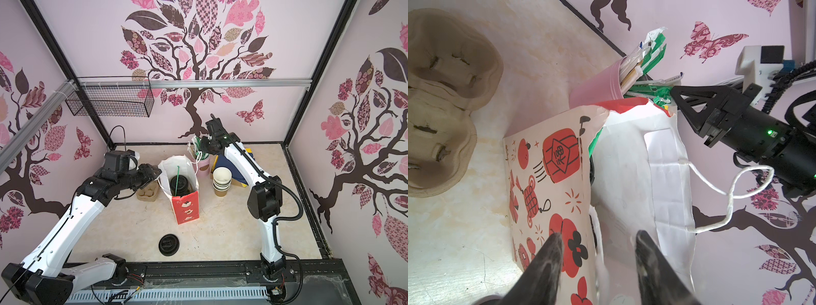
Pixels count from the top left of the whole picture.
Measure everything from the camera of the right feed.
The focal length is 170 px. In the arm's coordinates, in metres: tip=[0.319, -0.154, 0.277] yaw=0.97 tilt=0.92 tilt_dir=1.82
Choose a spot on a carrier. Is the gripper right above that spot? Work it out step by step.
Carrier: at (416, 105)
Going straight down, the gripper lands at: (493, 200)
Gap right in the picture ≈ -0.100 m
Gap up in the picture ≈ 0.112 m
Picture right, in the arm's axes = (cos(yaw), sin(yaw)) = (cos(0.97), sin(0.97)) = (0.565, 0.825)
Picture up, in the arm's axes = (-sin(yaw), cos(yaw)) = (-0.825, 0.565)
Move = gap right * picture right + gap up * picture up = -0.100 * (0.565, 0.825) + 0.112 * (-0.825, 0.565) = (-0.149, -0.019) m
Goal = tip + move = (0.319, -0.154) + (-0.149, -0.019) = (0.170, -0.173) m
Distance to move = sqrt((-0.149)^2 + (-0.019)^2) = 0.150 m
Lined up (within 0.02 m)? 0.150 >= 0.02, so no
